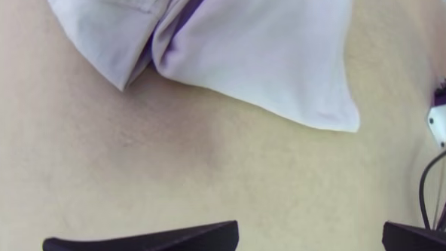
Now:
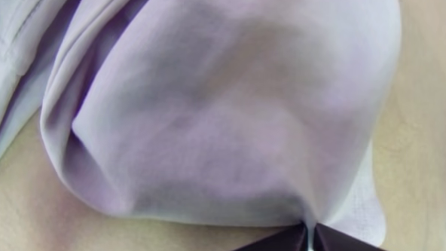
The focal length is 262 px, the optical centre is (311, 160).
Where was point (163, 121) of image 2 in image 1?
[238, 50]
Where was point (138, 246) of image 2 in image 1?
[232, 116]
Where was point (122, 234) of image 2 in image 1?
[223, 110]
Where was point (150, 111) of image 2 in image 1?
[230, 46]
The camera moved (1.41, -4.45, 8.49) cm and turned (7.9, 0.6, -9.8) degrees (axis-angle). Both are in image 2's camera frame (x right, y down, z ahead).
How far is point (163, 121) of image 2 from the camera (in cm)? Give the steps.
Same point in image 1: (238, 50)
Lens distortion: too large to triangulate
Estimated depth ≈ 8.3 cm
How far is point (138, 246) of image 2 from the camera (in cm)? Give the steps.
Same point in image 1: (232, 116)
Lens distortion: too large to triangulate
Estimated depth ≈ 7.3 cm
